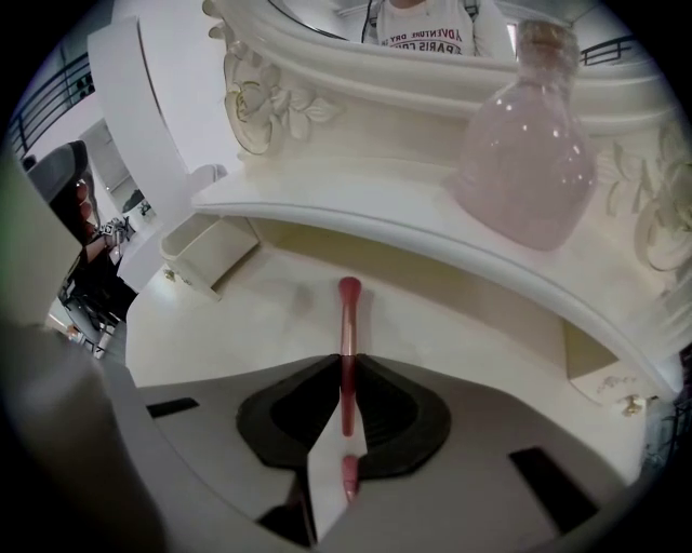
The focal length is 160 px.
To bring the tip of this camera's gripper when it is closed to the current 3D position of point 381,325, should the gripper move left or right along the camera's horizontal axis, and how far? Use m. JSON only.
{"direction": "right", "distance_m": 0.036}

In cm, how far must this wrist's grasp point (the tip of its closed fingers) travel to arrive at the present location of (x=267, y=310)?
9.6

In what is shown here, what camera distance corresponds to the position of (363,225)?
81 mm

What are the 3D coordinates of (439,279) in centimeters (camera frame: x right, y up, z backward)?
(9.5, -0.4, -15.7)

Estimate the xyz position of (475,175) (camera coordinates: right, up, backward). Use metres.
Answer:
(0.071, 0.056, -0.069)

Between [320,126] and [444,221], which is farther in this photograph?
[320,126]

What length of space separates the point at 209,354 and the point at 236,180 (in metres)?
0.233

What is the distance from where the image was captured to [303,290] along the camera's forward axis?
6.73 inches

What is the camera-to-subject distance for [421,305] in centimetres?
14.3

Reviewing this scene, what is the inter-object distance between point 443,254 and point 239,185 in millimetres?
231

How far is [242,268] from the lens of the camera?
0.206 meters

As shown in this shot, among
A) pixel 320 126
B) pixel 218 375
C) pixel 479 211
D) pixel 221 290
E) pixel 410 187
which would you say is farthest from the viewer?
pixel 221 290

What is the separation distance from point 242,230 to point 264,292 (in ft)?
0.294

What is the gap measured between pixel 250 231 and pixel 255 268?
0.167 feet

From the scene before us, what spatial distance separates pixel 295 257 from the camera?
204 millimetres

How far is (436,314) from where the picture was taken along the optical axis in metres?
0.135

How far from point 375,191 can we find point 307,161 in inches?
5.77

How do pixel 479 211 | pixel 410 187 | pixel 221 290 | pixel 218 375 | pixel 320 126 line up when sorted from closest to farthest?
pixel 479 211
pixel 410 187
pixel 218 375
pixel 320 126
pixel 221 290

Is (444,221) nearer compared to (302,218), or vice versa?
(444,221)

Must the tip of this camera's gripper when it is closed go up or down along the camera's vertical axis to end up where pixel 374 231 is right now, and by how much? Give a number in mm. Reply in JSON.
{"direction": "up", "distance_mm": 75}

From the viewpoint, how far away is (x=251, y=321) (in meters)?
0.154

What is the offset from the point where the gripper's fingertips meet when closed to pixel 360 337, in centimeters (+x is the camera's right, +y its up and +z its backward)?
(1.8, 0.0, -2.6)

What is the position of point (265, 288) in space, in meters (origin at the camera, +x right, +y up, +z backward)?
(-0.096, -0.016, -0.178)

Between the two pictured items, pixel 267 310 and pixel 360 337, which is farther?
pixel 267 310

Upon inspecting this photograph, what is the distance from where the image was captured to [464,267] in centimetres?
6.4

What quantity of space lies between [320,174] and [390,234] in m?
0.105

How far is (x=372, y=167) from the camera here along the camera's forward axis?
0.437ft
